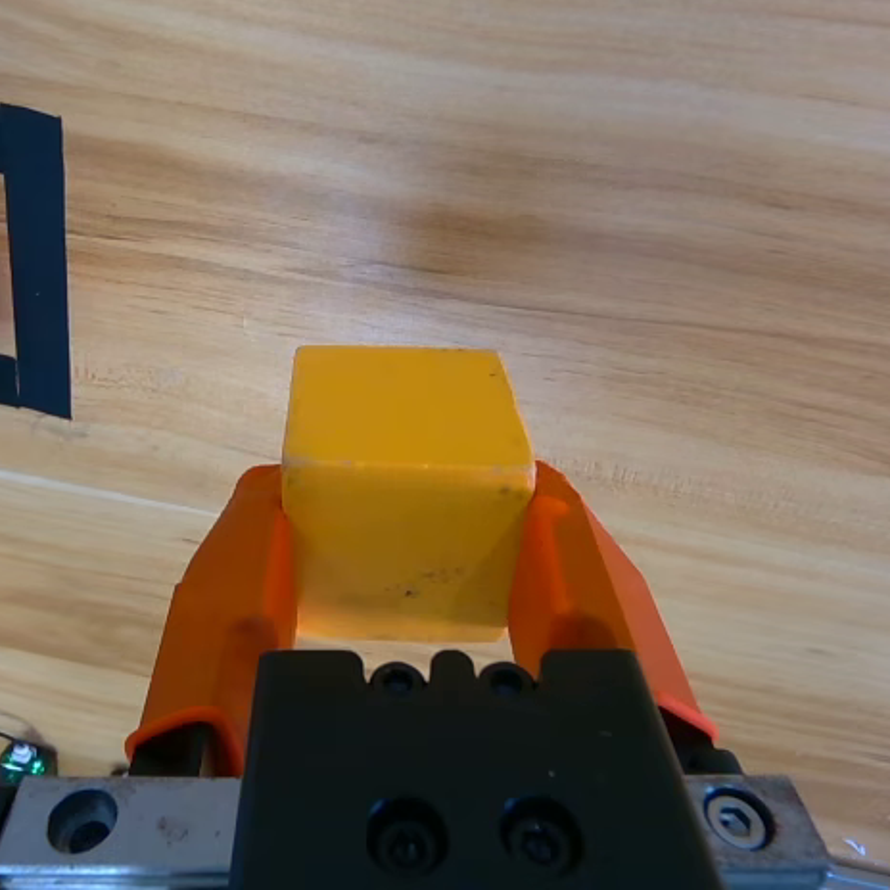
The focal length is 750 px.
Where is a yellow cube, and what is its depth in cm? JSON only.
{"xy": [407, 457], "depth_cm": 12.4}
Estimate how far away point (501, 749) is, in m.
0.071
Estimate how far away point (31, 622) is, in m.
0.319
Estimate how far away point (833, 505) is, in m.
0.247
